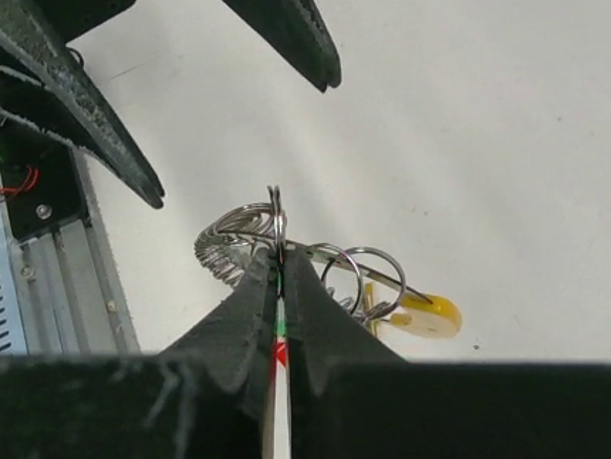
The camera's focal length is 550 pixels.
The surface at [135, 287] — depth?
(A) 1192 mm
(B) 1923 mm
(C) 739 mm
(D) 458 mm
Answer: D
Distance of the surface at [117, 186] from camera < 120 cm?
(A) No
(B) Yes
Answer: B
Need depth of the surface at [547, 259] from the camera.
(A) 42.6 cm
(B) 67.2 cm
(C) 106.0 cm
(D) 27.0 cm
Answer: A
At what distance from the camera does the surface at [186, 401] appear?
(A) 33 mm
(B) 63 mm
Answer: A
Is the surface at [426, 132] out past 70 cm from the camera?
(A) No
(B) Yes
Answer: A
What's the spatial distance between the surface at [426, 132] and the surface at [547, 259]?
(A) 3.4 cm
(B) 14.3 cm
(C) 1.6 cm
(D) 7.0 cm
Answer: B
